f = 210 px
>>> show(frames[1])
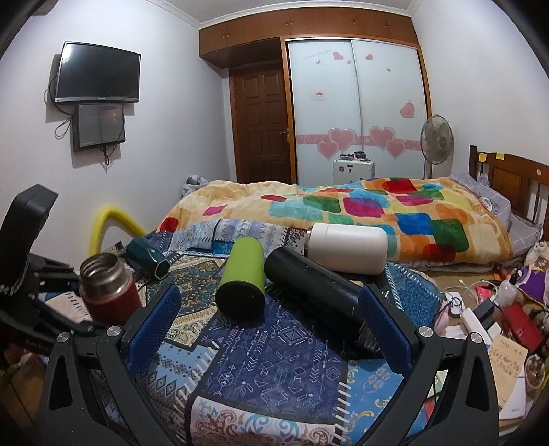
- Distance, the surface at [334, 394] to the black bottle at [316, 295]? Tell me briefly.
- It's about 12.0 cm.
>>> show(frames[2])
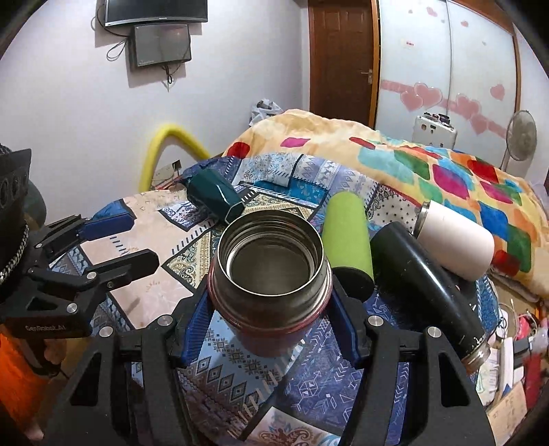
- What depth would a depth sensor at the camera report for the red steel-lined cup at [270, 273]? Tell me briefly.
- 11.5 cm.
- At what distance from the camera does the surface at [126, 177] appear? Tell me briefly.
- The depth is 102.3 cm.
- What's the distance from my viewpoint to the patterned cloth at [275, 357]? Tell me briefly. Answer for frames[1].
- About 20.7 cm.
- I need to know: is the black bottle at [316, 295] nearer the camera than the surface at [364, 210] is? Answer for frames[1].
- yep
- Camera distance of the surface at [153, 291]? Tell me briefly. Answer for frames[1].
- About 34.0 cm from the camera.
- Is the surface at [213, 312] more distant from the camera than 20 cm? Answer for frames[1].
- yep
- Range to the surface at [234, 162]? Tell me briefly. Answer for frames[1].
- 296.3 cm or so.
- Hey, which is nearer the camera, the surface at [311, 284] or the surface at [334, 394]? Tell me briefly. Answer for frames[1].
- Should be the surface at [334, 394].
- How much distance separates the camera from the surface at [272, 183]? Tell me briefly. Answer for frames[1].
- Looks like 120.9 cm.
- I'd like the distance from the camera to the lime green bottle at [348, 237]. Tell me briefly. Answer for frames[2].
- It's roughly 22.0 cm from the lens.
